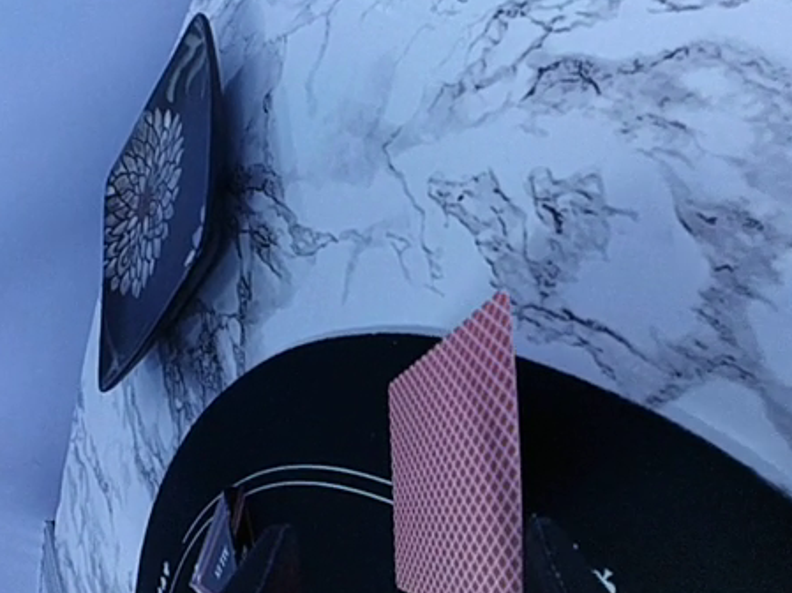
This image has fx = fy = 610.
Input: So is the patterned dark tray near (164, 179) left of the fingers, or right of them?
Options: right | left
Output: left
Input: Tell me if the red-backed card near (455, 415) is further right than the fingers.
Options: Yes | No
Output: Yes
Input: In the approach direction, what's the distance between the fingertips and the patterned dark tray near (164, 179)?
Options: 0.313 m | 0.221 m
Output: 0.313 m
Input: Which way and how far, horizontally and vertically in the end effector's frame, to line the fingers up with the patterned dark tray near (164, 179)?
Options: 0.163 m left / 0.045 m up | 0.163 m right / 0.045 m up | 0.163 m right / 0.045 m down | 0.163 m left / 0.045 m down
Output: 0.163 m left / 0.045 m down
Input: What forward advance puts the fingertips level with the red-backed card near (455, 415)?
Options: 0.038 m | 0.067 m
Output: 0.038 m
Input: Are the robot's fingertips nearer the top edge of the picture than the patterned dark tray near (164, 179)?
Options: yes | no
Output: no
